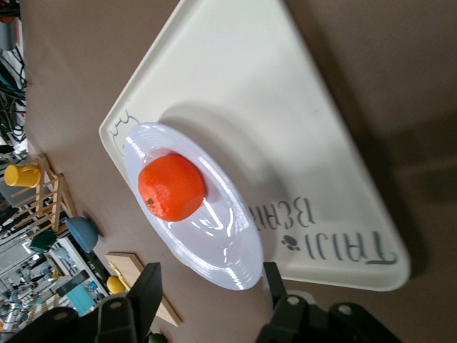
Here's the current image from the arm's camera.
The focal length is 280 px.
* **distance camera to the plate at pixel (216, 241) (cm):** 36.0
* **jaws-to-orange at pixel (170, 181) translation (cm; positive means right and up and forward):** [-4.9, 3.7, 12.1]
* **the tray at pixel (227, 75) distance from fingertips (cm):** 15.0
